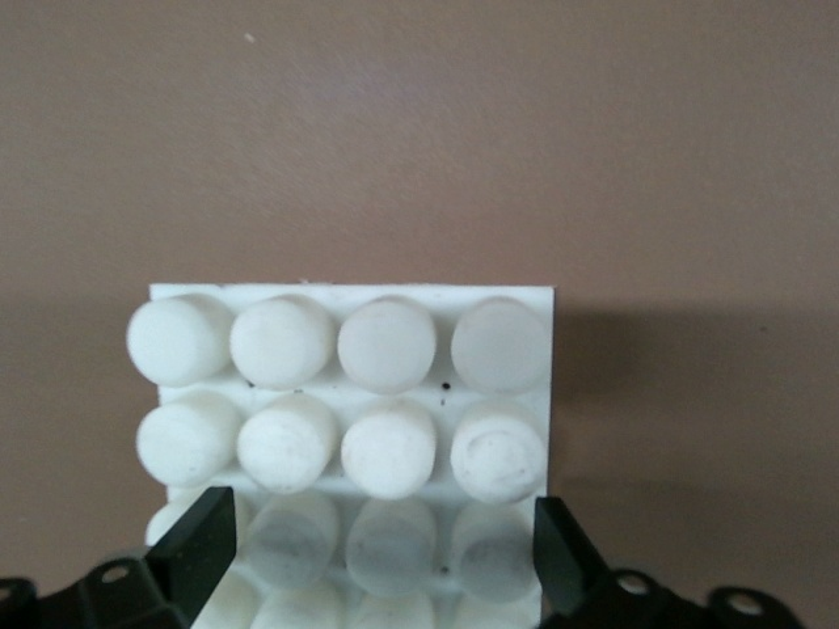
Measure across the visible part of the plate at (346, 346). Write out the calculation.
True size ≈ 10.6 cm
Opposite edges: (139, 456), (547, 456)
Size in pixels = 547 - 139 = 408 px
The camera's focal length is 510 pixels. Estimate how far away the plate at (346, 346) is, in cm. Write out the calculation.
Depth = focal length × true size / size in pixels = 510 × 10.6 / 408 = 13.2 cm
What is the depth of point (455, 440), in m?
0.13
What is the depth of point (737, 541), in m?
0.16
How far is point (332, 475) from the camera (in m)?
0.14
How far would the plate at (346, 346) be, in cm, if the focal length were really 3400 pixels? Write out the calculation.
Depth = focal length × true size / size in pixels = 3400 × 10.6 / 408 = 88.3 cm
